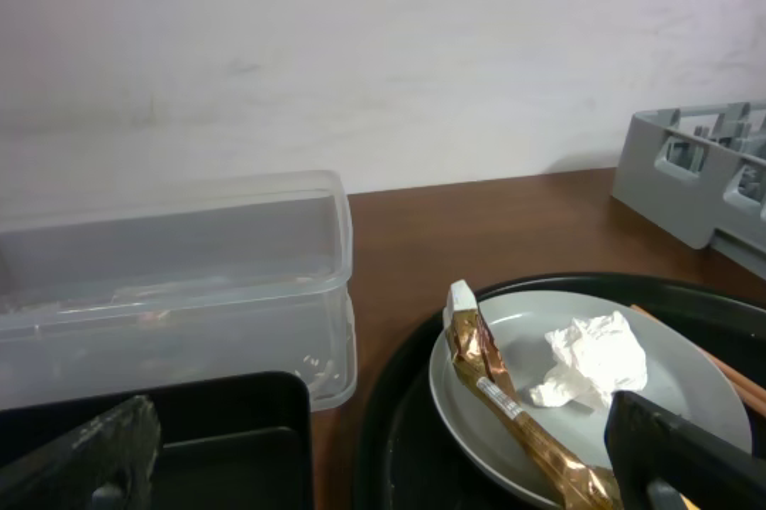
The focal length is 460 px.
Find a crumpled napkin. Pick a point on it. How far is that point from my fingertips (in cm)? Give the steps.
Where the fingertips would meet: at (382, 418), depth ≈ 9.5 cm
Crumpled napkin: at (587, 359), depth ≈ 29.2 cm
Forward = object depth − fingertip depth = 29.2 − 9.5 = 19.7 cm
Right of the fingertips ≈ 12.9 cm
Down from the fingertips ≈ 3.2 cm
Distance = √(forward² + right² + down²) = √(19.7² + 12.9² + 3.2²) = 23.8 cm
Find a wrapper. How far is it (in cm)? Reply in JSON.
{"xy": [491, 381], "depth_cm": 28.8}
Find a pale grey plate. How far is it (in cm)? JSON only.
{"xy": [690, 383], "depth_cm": 30.6}
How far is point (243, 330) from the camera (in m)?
0.268
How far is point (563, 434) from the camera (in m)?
0.287
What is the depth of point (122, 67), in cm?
52.0
